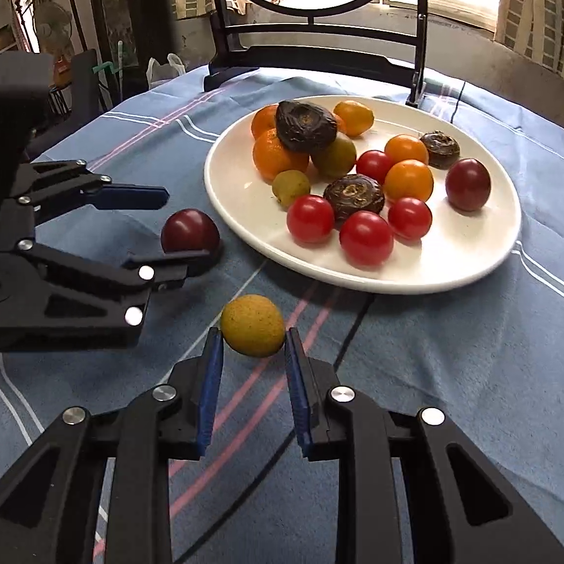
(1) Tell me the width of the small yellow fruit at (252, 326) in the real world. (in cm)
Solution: 2.7
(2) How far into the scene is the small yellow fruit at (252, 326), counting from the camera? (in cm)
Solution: 11.4
